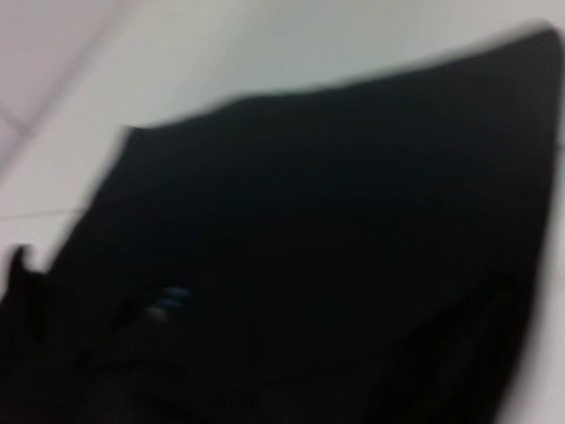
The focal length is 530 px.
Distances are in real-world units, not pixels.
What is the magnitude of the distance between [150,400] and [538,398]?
0.274m

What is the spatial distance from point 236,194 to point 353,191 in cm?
13.2

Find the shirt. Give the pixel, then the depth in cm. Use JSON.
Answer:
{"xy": [335, 238], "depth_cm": 41.4}

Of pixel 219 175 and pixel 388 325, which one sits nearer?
pixel 388 325

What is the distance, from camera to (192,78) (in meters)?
0.747

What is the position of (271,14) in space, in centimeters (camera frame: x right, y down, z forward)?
(-2.3, -27.3, 74.2)

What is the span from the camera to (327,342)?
0.360 m

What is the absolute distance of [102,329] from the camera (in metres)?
0.494

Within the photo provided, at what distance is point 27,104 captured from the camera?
3.073 ft

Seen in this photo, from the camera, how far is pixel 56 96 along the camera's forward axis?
0.978m

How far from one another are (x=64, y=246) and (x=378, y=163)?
397 mm

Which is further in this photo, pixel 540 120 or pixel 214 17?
pixel 214 17

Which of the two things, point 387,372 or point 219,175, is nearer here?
point 387,372

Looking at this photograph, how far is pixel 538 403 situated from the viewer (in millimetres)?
272

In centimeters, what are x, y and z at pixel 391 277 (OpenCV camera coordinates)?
(7.1, 4.4, 36.5)

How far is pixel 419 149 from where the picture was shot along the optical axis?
42.5 centimetres

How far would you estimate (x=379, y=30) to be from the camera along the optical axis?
1.870 feet

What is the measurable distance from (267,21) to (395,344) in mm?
537
